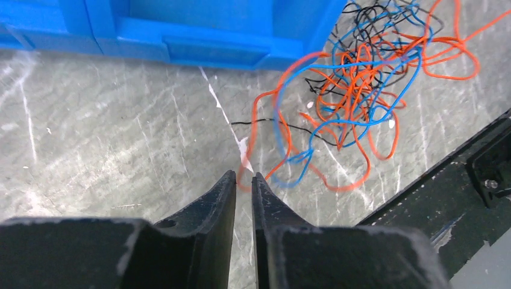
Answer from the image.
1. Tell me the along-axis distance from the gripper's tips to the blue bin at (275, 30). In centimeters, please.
15.7
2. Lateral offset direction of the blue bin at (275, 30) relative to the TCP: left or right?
right
